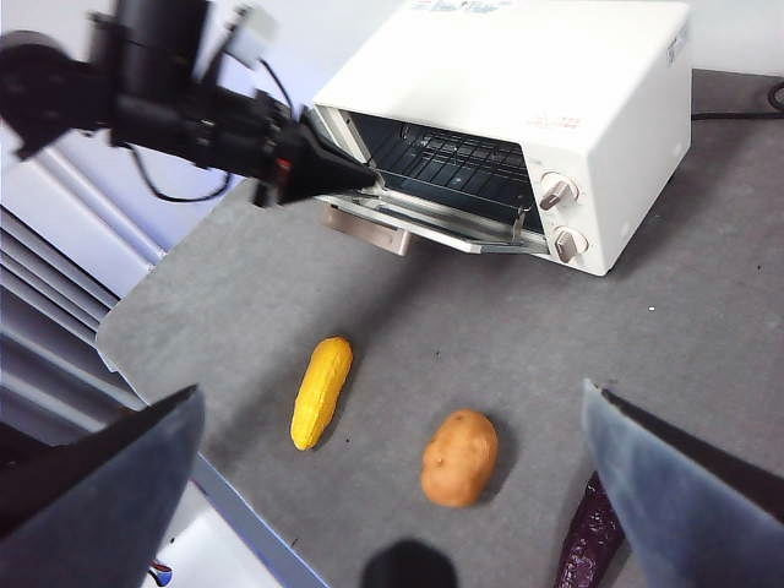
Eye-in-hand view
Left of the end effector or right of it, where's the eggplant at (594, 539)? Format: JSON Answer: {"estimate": "right"}
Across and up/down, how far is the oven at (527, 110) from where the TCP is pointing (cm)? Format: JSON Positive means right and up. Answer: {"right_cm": 11.3, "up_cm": 4.5}
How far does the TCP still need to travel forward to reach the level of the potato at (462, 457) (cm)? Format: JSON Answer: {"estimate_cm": 29.0}
